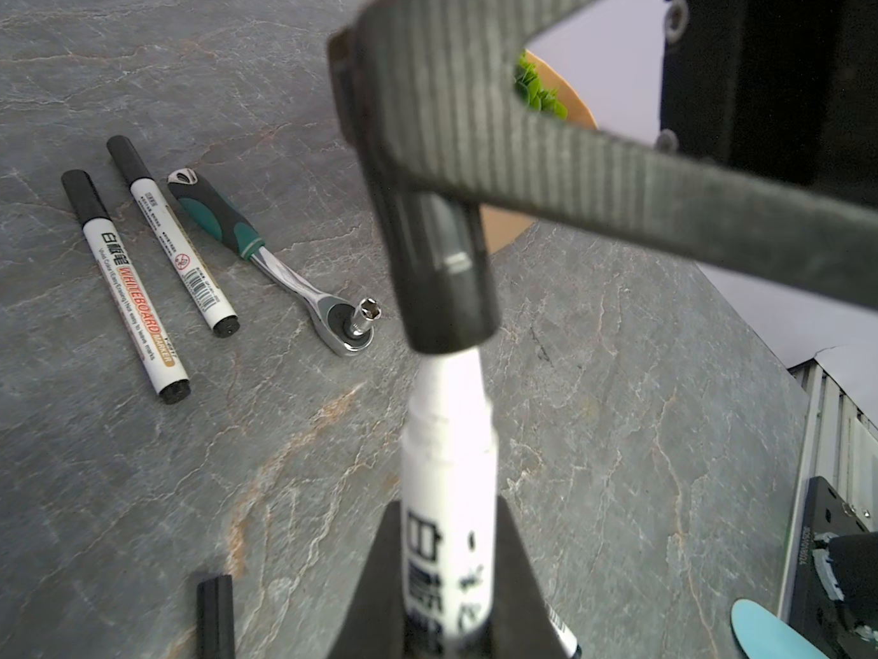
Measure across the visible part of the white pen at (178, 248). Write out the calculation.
Physical size ≈ 14.0 cm
Edges: (110, 137), (231, 334)
Apparent size = sqrt((231 - 110)^2 + (334 - 137)^2) = 231 px
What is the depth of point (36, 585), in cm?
16.2
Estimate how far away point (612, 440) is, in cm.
33.8
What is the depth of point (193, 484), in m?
0.200
